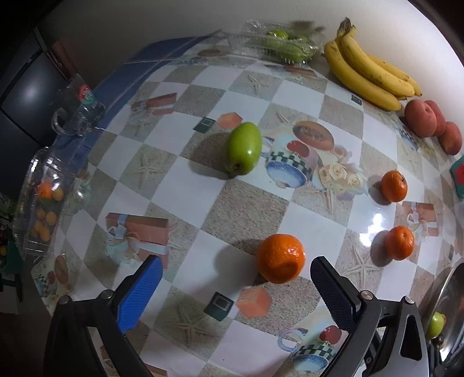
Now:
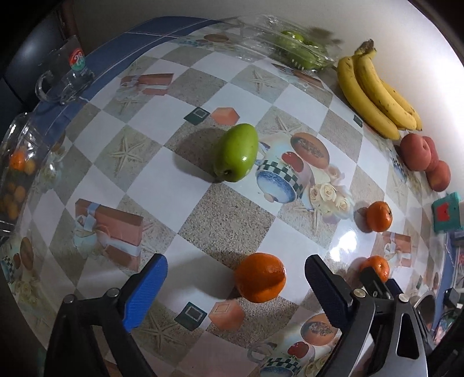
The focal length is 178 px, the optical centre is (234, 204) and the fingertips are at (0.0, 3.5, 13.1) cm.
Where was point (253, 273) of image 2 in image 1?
[271, 255]
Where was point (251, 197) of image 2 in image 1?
[263, 186]
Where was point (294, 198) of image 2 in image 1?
[305, 181]
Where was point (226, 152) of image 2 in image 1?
[232, 149]
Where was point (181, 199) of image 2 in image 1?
[200, 198]
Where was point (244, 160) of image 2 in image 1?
[250, 153]
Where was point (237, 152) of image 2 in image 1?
[242, 147]
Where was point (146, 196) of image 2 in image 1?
[169, 200]
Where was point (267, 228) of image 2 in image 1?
[282, 212]
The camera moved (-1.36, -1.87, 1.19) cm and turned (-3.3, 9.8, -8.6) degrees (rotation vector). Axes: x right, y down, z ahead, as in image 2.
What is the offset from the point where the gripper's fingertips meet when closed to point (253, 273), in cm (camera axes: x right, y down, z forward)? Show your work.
In image 1: (271, 255)
Lens distortion: too large to triangulate
Depth ≈ 11.6 cm
Right of the camera ≈ 1.3 cm
Down from the camera ≈ 4.8 cm
From the fingertips = (right, down, depth) - fingertips = (1.3, 4.8, 11.6) - (0.0, 3.5, 13.1) = (1.3, 1.3, -1.5) cm
Would the fingertips close on that exact spot? yes
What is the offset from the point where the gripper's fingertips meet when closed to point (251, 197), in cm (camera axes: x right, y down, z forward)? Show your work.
In image 1: (263, 186)
Lens distortion: small
Without the rotation = (263, 186) rotated by (3.3, -9.8, 8.6) degrees = (236, 178)
Disparity in y = 178 - 197 = -19 px
Pixels from centre = 178 - 204 = -26 px
Depth = (focal length * move down - pixels from centre * move ahead) / disparity = (178 * (-1.87) - (-26) * 1.19) / (-19) = (-332.86 - (-30.94)) / (-19) = -301.92 / (-19) = 15.9 cm
Right of the camera = (x - centre x) * depth / focal length = (251 - 234) * 15.9 / 178 = 1.5 cm
Down from the camera = (y - centre y) * depth / focal length = (197 - 204) * 15.9 / 178 = -0.6 cm
From the fingertips = (right, down, depth) - fingertips = (1.5, -0.6, 15.9) - (0.0, 3.5, 13.1) = (1.5, -4.1, 2.8) cm
Would the fingertips close on that exact spot? no
